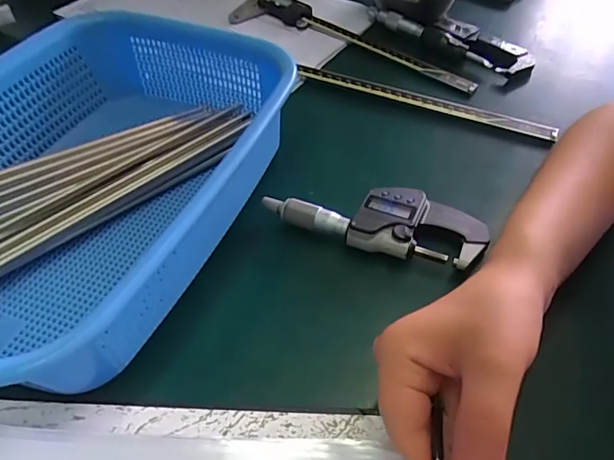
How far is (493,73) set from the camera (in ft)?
1.446

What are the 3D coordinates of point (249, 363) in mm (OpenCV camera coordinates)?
(-33, 81, 283)

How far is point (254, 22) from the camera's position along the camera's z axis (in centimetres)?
51.6

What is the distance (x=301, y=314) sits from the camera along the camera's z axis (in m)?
0.304

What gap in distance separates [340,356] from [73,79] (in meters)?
0.319

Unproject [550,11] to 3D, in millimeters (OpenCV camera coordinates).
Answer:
(285, -255, 515)

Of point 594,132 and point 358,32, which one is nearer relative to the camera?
point 594,132

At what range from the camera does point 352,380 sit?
0.266m

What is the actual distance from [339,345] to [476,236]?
12.2 centimetres

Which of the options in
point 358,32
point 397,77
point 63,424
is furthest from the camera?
point 358,32

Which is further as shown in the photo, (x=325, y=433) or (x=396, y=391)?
(x=325, y=433)

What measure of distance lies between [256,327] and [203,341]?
3.3 cm

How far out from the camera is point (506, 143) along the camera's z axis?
15.33 inches

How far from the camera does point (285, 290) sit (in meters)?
0.319

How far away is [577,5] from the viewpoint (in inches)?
20.65

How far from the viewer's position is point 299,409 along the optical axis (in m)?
0.257

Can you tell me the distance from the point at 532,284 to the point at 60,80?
395mm

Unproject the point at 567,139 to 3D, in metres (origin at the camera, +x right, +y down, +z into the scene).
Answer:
(0.174, -0.060, 0.292)

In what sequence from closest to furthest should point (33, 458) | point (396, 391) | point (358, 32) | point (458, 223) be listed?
point (396, 391) → point (33, 458) → point (458, 223) → point (358, 32)

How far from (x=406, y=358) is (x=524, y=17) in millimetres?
483

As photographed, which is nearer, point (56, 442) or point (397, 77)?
point (56, 442)

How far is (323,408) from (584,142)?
0.763 feet

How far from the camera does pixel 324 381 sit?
10.56 inches
